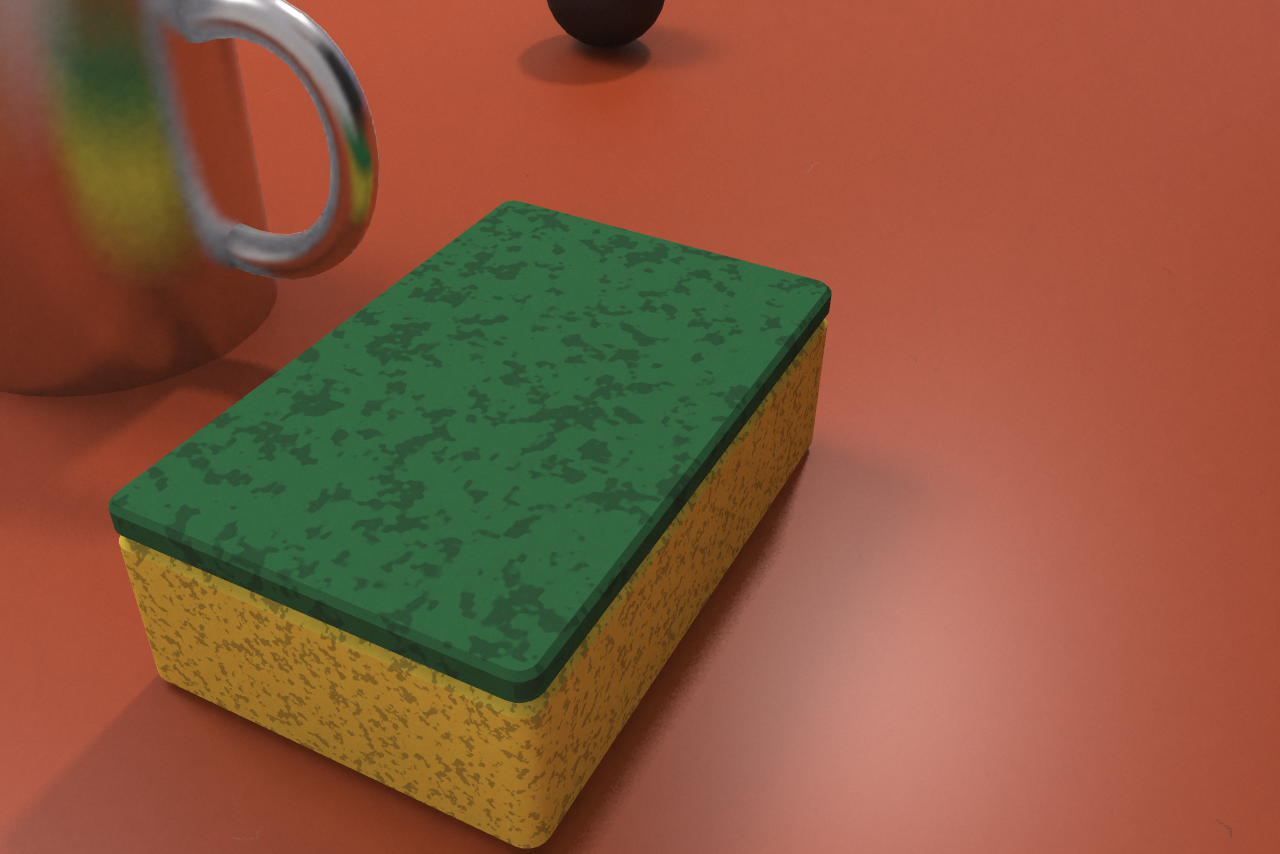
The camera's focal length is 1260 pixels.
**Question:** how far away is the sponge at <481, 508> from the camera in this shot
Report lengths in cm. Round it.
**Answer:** 19 centimetres

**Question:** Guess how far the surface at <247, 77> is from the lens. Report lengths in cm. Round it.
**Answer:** 42 centimetres

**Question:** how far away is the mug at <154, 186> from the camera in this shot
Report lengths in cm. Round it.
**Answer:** 25 centimetres

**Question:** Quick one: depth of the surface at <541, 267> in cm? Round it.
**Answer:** 24 centimetres

